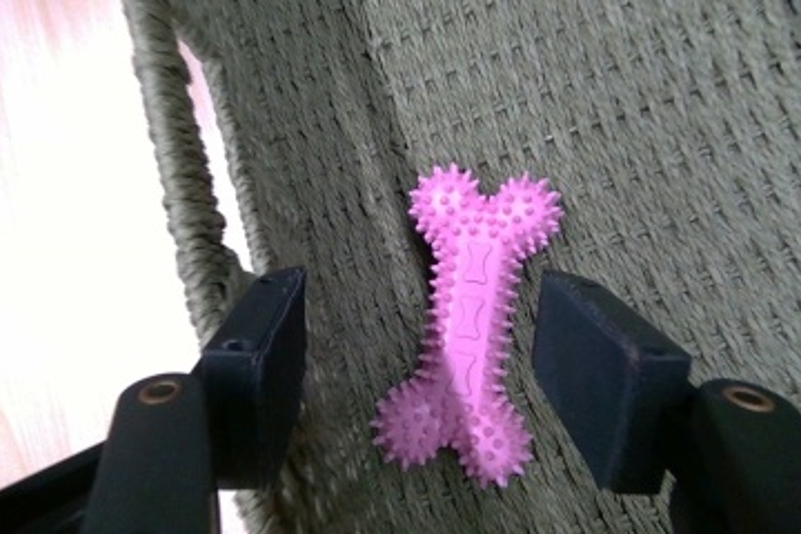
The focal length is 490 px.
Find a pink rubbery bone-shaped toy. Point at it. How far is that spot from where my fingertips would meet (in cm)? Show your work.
Where the fingertips would meet: at (411, 295), depth ~ 11.2 cm
Pink rubbery bone-shaped toy: at (448, 408), depth ~ 17.3 cm
Ahead = object depth - fingertip depth = 17.3 - 11.2 = 6.1 cm
Right of the fingertips ~ 1.8 cm
Down from the fingertips ~ 4.4 cm
Total distance = sqrt(ahead**2 + right**2 + down**2) = sqrt(6.1**2 + 1.8**2 + 4.4**2) = 7.7 cm
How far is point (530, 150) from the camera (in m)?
0.212
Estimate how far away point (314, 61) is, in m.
0.234
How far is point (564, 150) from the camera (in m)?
0.210
